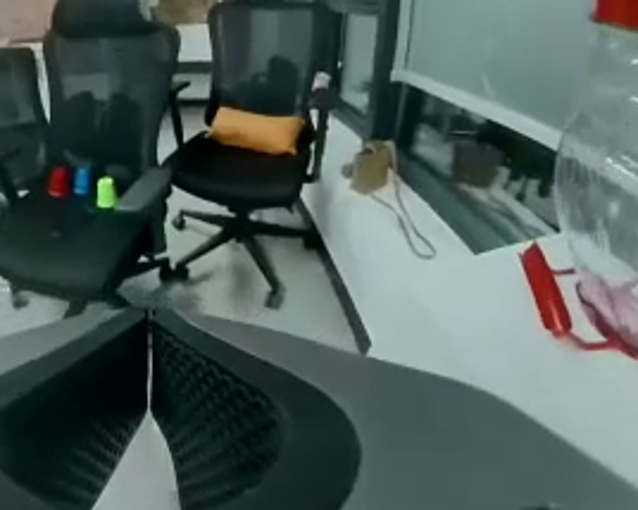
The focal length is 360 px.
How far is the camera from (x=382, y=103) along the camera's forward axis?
1.589 meters

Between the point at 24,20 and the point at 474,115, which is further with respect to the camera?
the point at 24,20

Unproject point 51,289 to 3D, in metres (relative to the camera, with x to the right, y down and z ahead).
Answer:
(-0.628, 0.130, 0.742)

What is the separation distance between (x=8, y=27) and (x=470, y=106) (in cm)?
350.4

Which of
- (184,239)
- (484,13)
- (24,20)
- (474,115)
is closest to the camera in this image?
(484,13)

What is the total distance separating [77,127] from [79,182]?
7.59 inches

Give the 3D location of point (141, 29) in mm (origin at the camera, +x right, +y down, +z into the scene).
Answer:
(-474, -639, 804)

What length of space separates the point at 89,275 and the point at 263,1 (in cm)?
122.5

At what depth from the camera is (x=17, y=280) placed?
2.369 ft

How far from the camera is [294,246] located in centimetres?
171.1

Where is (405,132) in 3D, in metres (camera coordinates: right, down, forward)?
(0.417, -0.526, 1.667)

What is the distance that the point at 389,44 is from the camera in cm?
143.2

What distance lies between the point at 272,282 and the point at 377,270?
39.1cm

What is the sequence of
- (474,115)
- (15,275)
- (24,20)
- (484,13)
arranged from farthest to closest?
(24,20), (474,115), (484,13), (15,275)

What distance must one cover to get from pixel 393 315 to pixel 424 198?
499 millimetres

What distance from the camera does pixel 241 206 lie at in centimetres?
115.3

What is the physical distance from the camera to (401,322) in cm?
117.4

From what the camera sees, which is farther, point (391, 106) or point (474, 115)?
point (391, 106)

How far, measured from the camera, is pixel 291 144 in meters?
1.312

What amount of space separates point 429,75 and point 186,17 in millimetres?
2244

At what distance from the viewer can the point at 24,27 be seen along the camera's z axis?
1.924 metres

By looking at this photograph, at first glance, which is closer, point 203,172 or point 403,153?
point 203,172

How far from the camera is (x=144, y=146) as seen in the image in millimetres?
980
